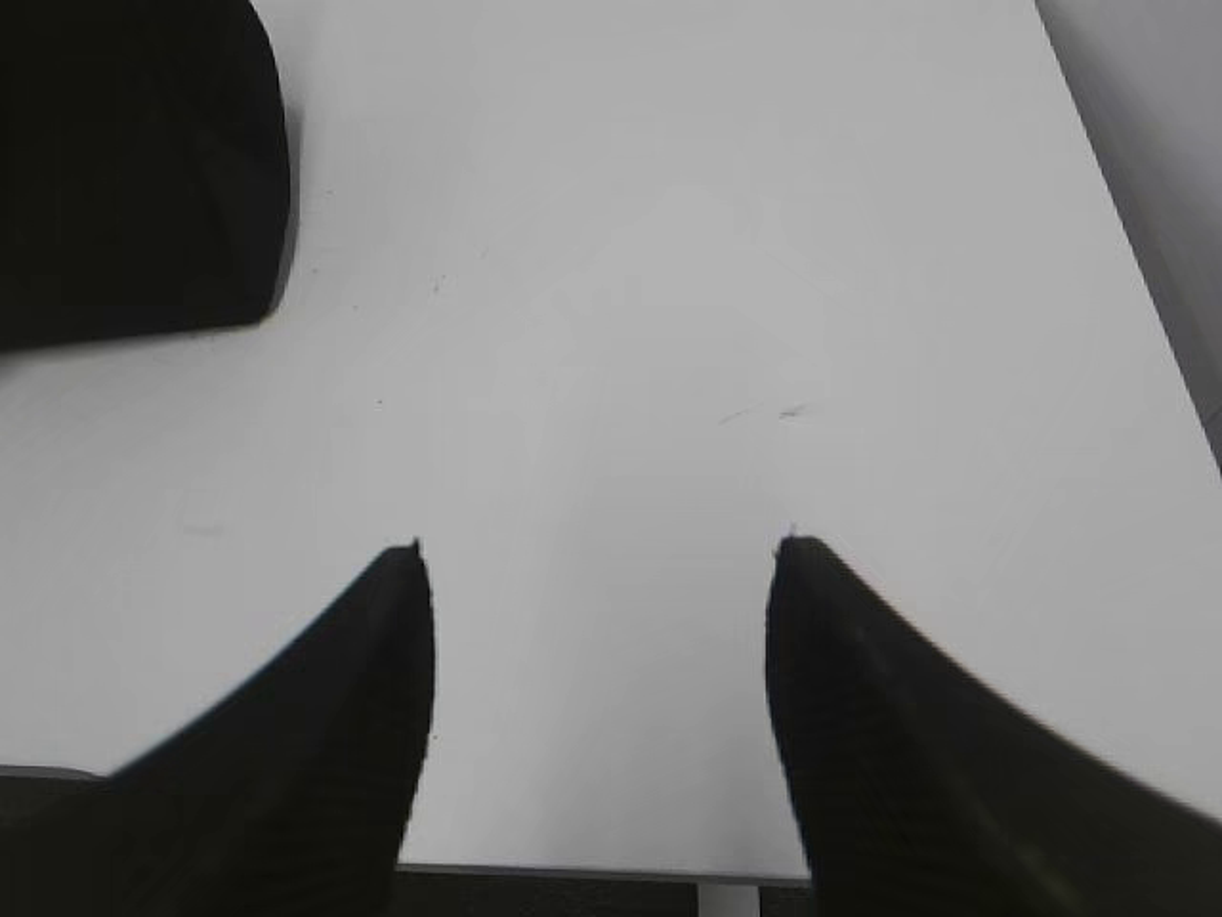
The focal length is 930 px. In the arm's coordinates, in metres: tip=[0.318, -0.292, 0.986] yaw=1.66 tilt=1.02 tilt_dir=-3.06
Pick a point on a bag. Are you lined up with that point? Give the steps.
Bag: at (134, 172)
Spot straight below the gripper: (583, 881)
Error right in the picture ≈ -0.163 m
Error up in the picture ≈ 0.220 m
Picture right, in the arm's axes = (cos(yaw), sin(yaw)) = (cos(1.66), sin(1.66)) = (-0.089, 0.996)
Picture up, in the arm's axes = (-sin(yaw), cos(yaw)) = (-0.996, -0.089)
Move = error right × picture right + error up × picture up = -0.163 × (-0.089, 0.996) + 0.220 × (-0.996, -0.089) = (-0.205, -0.182) m
New position = tip + move = (0.318, -0.292) + (-0.205, -0.182) = (0.113, -0.474) m
Length of the move = √((-0.205)² + (-0.182)²) = 0.274 m
Lined up (within 0.02 m)? 0.274 ≥ 0.02, so no
